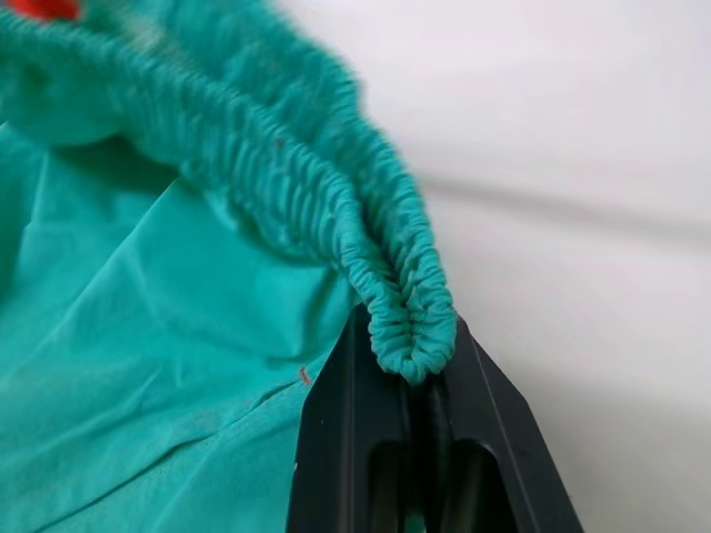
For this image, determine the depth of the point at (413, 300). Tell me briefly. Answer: 2.8 inches.
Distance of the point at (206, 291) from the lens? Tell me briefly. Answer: Depth: 4.2 inches.
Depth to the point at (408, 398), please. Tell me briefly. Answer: Somewhere near 2.5 inches.
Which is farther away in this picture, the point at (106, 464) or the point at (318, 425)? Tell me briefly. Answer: Probably the point at (106, 464).
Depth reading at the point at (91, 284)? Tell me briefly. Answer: Around 4.6 inches.
